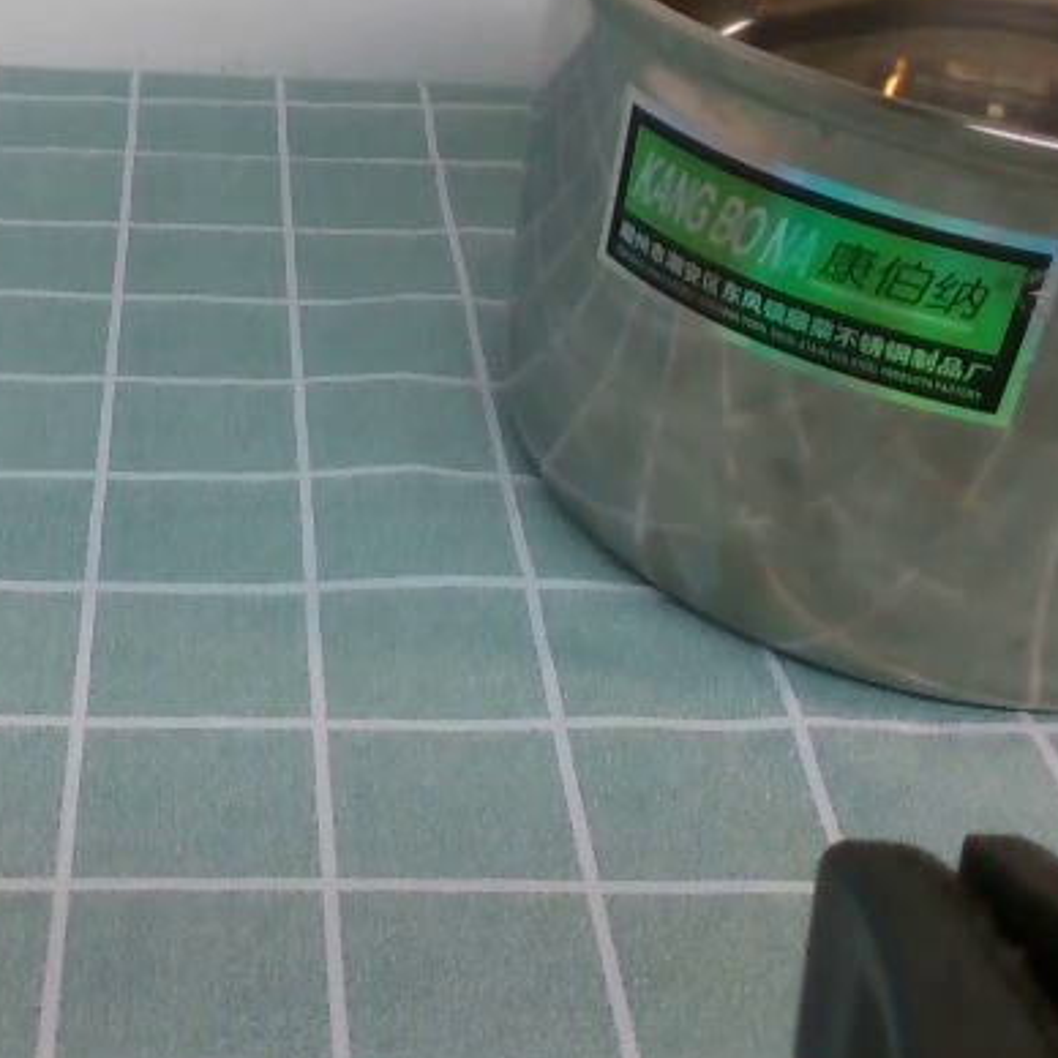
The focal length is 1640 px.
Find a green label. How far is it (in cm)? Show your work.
Location: (827, 290)
Endpoints: (615, 200), (1027, 344)
Size in pixels = √((1027 - 615)² + (344 - 200)²) = 436 px
Real size ≈ 8.4 cm
Depth = focal length · real size / size in pixels = 1640 · 8.4 / 436 = 31.6 cm
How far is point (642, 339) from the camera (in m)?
0.345
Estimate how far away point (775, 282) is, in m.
0.311
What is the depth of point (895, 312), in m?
0.299
